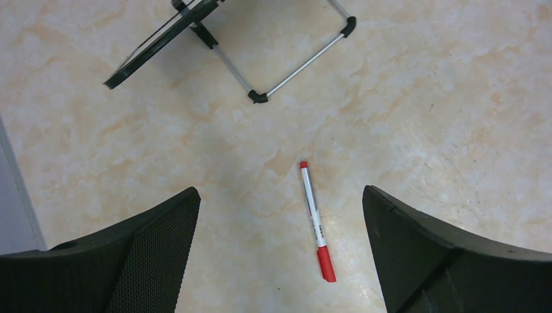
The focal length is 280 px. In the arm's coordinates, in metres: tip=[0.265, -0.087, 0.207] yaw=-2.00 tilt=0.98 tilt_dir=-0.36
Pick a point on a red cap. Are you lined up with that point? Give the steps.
Red cap: pixel (328, 275)
Where the gripper would land if it went straight down: (298, 190)
Gap right in the image ≈ 0.034 m
Gap up in the image ≈ -0.096 m
Image right, in the arm's axes = (cos(yaw), sin(yaw)) = (cos(-2.00), sin(-2.00)) = (-0.416, -0.909)
Image up, in the arm's axes = (-sin(yaw), cos(yaw)) = (0.909, -0.416)
Move = gap right × image right + gap up × image up = 0.034 × (-0.416, -0.909) + (-0.096) × (0.909, -0.416) = (-0.101, 0.009) m
Goal = tip + move = (0.265, -0.087) + (-0.101, 0.009) = (0.164, -0.078) m
Distance to move = √((-0.101)² + 0.009²) = 0.101 m
Lined up (within 0.02 m)? 0.101 ≥ 0.02, so no
